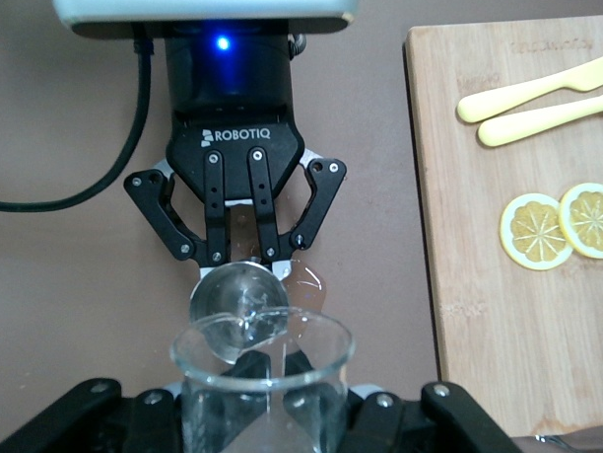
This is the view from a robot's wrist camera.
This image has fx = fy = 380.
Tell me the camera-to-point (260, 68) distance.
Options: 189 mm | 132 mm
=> 189 mm
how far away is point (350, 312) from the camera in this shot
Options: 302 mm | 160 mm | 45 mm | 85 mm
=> 302 mm
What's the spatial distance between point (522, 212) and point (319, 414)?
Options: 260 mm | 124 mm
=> 260 mm
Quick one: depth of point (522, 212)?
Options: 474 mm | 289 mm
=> 289 mm
